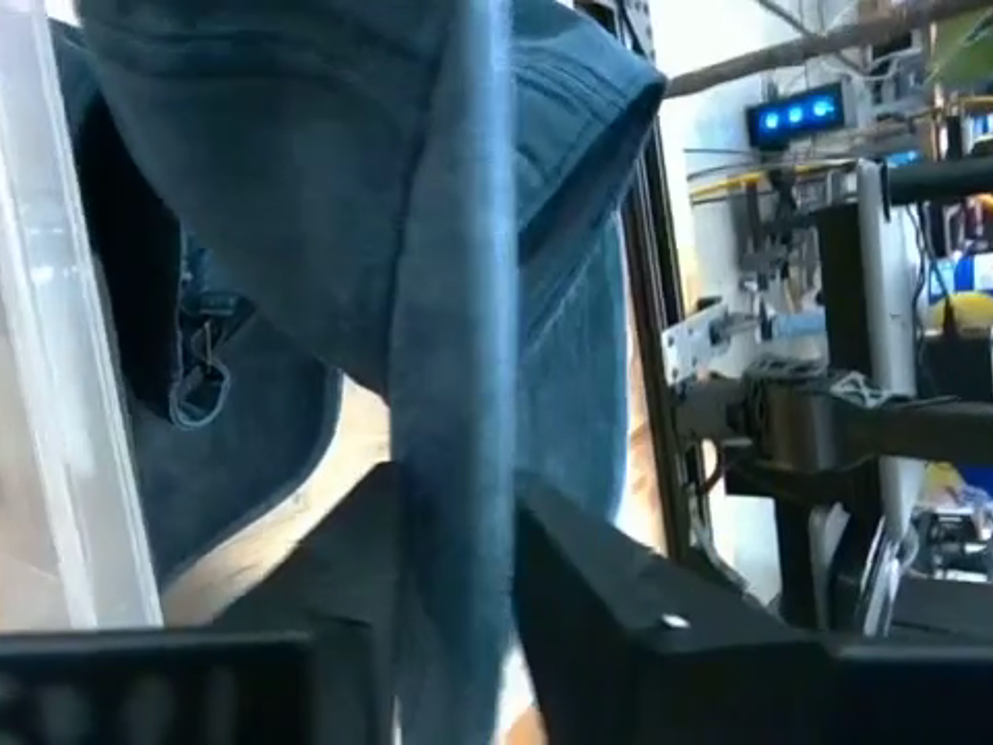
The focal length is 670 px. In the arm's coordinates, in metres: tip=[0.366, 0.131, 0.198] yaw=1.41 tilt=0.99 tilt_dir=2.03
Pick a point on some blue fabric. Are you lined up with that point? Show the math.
Blue fabric: pixel (456, 311)
Going straight down, the gripper lands at: (6, 491)
Error right in the picture ≈ -0.018 m (measured in the arm's xy plane; from this camera angle, the point appears right of the landing spot)
Error up in the picture ≈ 0.025 m
Picture right, in the arm's axes = (cos(yaw), sin(yaw)) = (cos(1.41), sin(1.41)) = (0.160, 0.987)
Picture up, in the arm's axes = (-sin(yaw), cos(yaw)) = (-0.987, 0.160)
Move = error right * picture right + error up * picture up = -0.018 * (0.160, 0.987) + 0.025 * (-0.987, 0.160) = (-0.028, -0.014) m
New position = tip + move = (0.366, 0.131) + (-0.028, -0.014) = (0.338, 0.117) m
Distance to move = sqrt((-0.028)^2 + (-0.014)^2) = 0.031 m
Lined up (within 0.02 m)? 0.031 >= 0.02, so no
